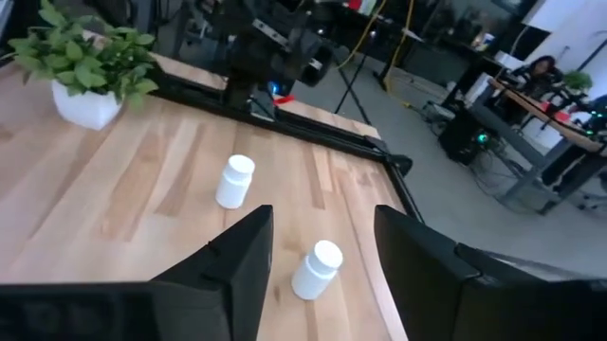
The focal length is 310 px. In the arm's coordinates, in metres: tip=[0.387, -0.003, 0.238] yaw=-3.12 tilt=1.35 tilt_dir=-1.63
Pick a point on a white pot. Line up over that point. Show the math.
White pot: at (88, 108)
Spot straight below the gripper: below the picture
Offset right in the picture ≈ -0.255 m
Offset up in the picture ≈ 0.314 m
Picture right, in the arm's axes = (cos(yaw), sin(yaw)) = (cos(-3.12), sin(-3.12)) = (-1.000, -0.022)
Picture up, in the arm's axes = (-sin(yaw), cos(yaw)) = (0.022, -1.000)
Move = offset right · picture right + offset up · picture up = -0.255 · (-1.000, -0.022) + 0.314 · (0.022, -1.000) = (0.262, -0.308) m
Goal = tip + move = (0.387, -0.003) + (0.262, -0.308) = (0.649, -0.311) m
Distance to move = √(0.262² + (-0.308)²) = 0.404 m
Lined up before the move (within 0.02 m)? 0.404 ≥ 0.02, so no
